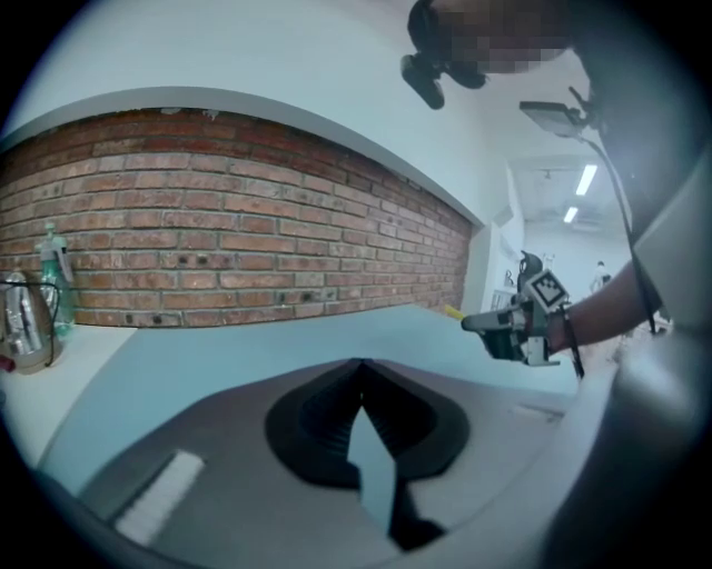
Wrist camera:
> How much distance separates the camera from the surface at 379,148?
20.3 inches
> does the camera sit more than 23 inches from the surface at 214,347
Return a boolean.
false
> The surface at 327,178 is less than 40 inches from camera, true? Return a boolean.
true
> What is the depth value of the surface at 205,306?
15.8 inches
